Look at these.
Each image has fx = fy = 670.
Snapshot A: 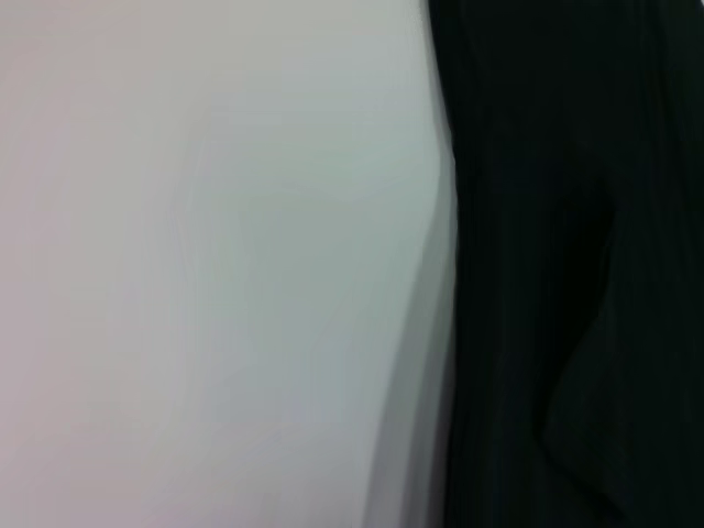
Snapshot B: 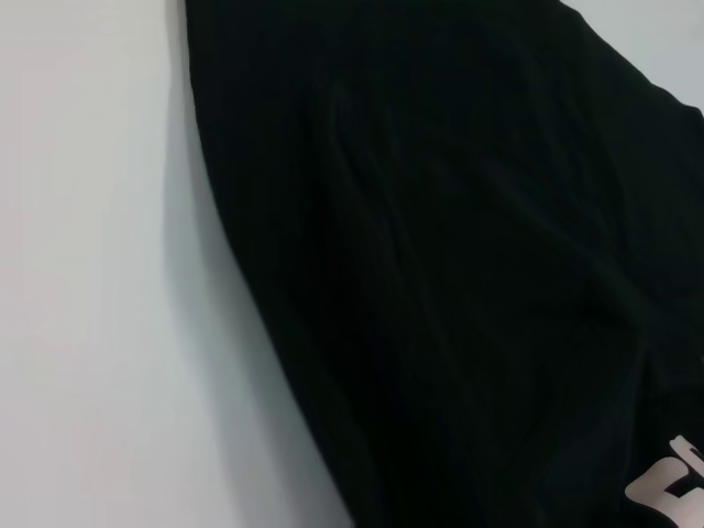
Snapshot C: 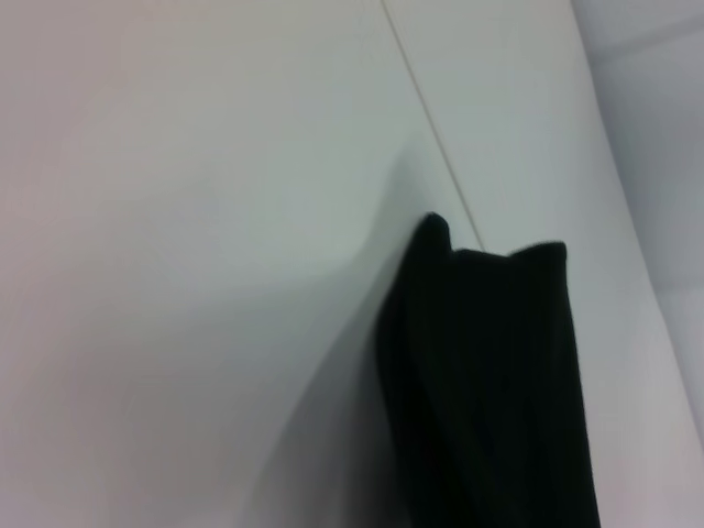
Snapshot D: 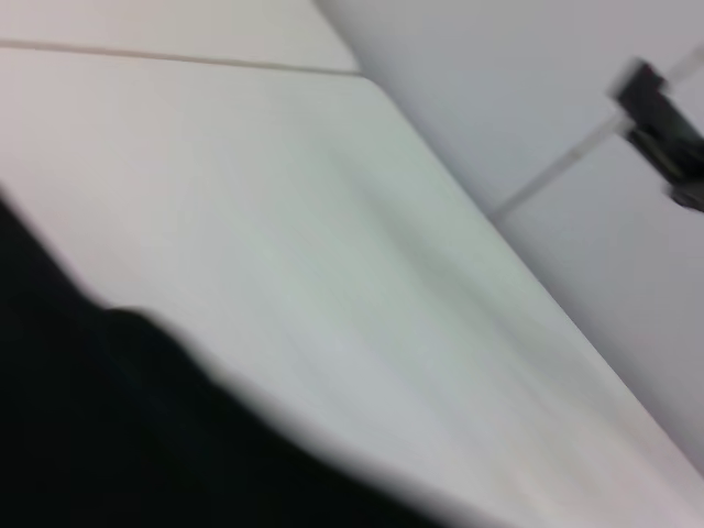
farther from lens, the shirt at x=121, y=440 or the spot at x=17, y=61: spot at x=17, y=61
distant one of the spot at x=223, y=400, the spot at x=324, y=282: spot at x=324, y=282
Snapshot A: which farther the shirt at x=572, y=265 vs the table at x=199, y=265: shirt
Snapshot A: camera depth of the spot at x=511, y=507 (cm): 24.4
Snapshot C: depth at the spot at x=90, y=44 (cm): 16.4
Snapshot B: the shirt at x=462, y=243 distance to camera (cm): 30.3
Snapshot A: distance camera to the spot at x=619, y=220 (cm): 33.5
